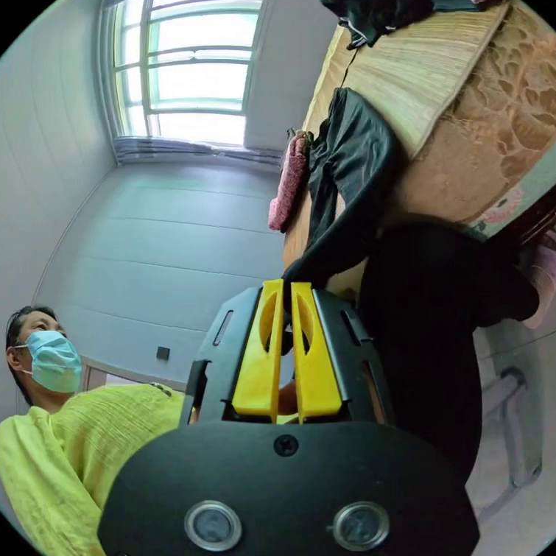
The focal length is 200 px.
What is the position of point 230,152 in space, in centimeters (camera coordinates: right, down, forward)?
(-62.5, -163.2, 236.6)

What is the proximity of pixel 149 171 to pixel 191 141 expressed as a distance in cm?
74.7

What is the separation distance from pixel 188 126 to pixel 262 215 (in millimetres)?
1679

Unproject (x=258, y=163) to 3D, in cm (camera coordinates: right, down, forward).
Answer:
(-27.8, -151.8, 250.9)

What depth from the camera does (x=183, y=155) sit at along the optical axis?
2.418 metres

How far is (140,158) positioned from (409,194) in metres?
3.522

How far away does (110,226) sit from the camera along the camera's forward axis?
1.918 metres

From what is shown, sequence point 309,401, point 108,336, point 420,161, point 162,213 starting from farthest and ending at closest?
1. point 162,213
2. point 108,336
3. point 420,161
4. point 309,401

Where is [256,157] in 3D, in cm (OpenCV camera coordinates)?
(-29.0, -155.8, 240.5)

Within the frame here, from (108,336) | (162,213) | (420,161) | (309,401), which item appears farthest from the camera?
(162,213)

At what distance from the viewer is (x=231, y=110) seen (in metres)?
1.984

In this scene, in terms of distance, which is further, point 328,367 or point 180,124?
point 180,124

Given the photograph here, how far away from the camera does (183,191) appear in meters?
2.267

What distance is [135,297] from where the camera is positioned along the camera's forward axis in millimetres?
1620

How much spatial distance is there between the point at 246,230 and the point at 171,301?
1.019 metres

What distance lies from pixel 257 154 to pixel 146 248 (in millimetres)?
1733

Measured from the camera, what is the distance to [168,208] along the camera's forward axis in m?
2.118

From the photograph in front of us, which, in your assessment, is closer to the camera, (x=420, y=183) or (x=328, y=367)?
(x=328, y=367)

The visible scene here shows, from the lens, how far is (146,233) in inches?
76.01

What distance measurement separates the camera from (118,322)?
149.8 centimetres

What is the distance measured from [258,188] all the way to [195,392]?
265.0 centimetres

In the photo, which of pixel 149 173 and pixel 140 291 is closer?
pixel 140 291

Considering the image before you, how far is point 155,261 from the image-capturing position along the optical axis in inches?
70.78
